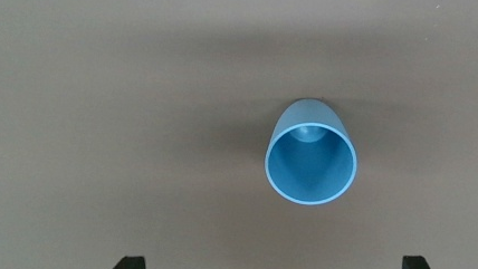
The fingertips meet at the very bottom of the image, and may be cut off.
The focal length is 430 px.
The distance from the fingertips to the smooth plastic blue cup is 29.6 centimeters.
